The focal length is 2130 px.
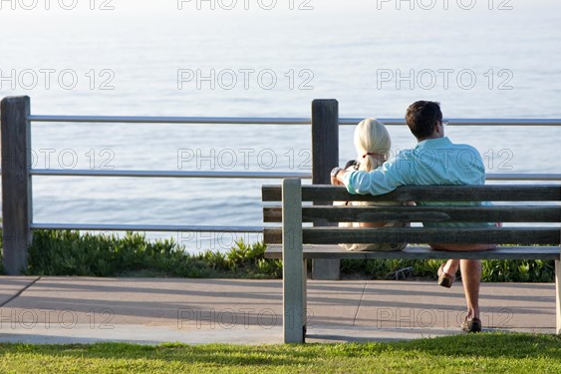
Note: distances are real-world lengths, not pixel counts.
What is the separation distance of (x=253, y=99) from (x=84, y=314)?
4377 centimetres

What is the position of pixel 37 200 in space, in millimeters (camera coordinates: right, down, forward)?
(-4496, 258, 39325)

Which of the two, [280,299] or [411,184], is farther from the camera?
[280,299]

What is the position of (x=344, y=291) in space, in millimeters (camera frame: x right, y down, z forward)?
(431, 707, 14365)

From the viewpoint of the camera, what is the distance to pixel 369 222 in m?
11.8

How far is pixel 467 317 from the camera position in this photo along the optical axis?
39.2 feet

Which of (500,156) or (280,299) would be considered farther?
(500,156)

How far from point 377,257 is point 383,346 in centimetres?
62

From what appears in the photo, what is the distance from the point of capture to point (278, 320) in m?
12.9

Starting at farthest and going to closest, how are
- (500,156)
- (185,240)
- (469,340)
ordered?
(500,156) > (185,240) > (469,340)

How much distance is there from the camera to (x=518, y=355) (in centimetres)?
1071

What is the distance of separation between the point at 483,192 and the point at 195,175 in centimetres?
498

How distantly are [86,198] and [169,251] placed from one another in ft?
75.7

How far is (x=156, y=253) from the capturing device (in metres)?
16.1

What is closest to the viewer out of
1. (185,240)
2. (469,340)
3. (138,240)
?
(469,340)

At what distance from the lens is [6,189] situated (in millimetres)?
15704

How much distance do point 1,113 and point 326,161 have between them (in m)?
2.45

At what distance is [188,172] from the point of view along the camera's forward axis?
15.9 metres

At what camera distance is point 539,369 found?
10204 mm

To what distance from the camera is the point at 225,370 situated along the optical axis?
10.4 m

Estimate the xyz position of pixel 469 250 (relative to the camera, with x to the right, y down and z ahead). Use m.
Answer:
(1.03, 0.35, 11.58)

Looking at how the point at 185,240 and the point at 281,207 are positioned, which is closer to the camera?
the point at 281,207

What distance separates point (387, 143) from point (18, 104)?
4.39m
